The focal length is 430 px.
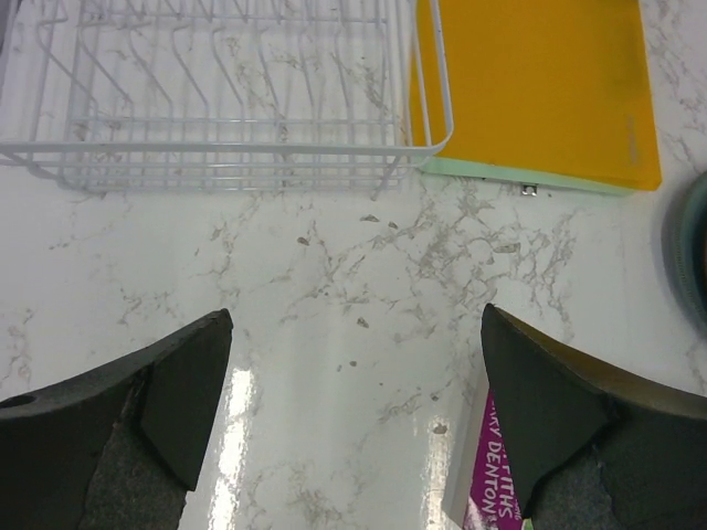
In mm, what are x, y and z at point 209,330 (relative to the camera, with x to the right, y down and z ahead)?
(-44, 19, 127)

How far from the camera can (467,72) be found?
0.417m

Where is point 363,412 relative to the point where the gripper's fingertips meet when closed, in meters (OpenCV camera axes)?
(0.005, 0.095, 0.188)

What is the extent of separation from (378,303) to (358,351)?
43 millimetres

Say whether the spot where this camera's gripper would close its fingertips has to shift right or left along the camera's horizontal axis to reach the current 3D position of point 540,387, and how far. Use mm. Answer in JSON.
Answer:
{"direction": "right", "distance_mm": 43}

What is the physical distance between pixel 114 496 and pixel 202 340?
4.8 cm

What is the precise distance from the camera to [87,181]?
1.183 feet

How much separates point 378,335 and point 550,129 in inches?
9.90

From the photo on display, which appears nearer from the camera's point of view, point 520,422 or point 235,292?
point 520,422

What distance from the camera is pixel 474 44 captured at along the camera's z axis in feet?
1.403

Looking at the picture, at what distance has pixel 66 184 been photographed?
357mm

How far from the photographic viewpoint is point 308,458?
324 mm

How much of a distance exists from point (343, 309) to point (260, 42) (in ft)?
0.891

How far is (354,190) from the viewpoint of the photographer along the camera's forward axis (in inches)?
15.16

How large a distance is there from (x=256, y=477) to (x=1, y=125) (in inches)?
14.26

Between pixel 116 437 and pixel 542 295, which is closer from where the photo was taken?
pixel 116 437

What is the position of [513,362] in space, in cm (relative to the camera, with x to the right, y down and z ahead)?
(4.2, 2.6, 11.8)

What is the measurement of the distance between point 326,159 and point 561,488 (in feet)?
1.114

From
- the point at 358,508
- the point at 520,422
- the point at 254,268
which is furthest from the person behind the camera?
the point at 254,268

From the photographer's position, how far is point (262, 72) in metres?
0.407

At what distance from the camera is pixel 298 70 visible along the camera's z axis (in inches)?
16.21

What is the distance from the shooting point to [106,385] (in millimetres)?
83

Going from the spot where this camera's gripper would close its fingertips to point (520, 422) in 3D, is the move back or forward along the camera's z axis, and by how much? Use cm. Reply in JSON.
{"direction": "back", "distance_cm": 3.7}

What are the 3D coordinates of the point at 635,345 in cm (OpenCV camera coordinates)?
(24.3, 6.9, 37.6)

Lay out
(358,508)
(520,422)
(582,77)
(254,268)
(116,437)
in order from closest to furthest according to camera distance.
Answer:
1. (116,437)
2. (520,422)
3. (358,508)
4. (254,268)
5. (582,77)

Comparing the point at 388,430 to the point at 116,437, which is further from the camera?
the point at 388,430

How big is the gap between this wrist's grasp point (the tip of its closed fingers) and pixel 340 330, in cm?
20.6
